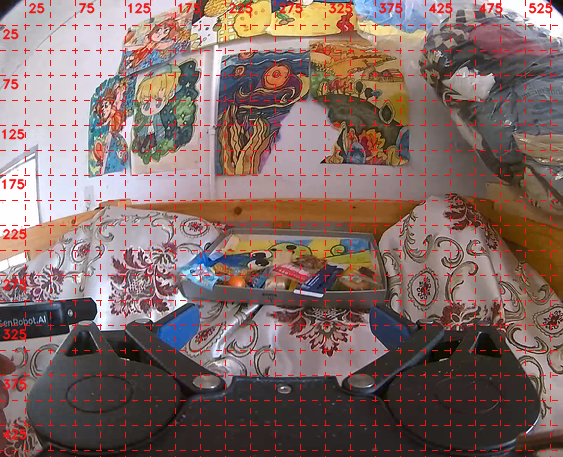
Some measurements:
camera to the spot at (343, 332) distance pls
34.9 cm
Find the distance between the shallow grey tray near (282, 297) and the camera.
41.3 cm
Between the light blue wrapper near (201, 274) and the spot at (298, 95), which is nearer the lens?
The light blue wrapper near (201, 274)
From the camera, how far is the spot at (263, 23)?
57.0 cm
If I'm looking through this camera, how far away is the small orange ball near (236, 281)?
44.5 cm
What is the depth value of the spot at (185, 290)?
45.7 cm
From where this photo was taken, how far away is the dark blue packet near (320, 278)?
44.5 cm
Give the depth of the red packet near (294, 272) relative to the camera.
43.6 cm
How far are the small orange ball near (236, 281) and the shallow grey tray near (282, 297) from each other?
8.7 cm
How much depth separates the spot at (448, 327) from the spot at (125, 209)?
28.7 cm
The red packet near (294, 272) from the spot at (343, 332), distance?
13.4 cm
